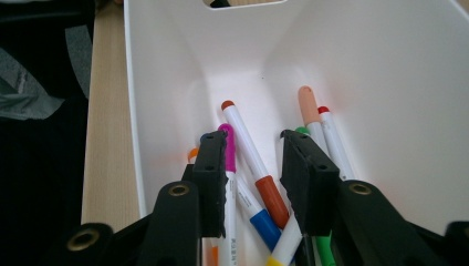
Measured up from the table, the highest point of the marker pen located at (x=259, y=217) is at 0.9 in.
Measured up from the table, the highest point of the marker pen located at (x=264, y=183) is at 0.9 in.
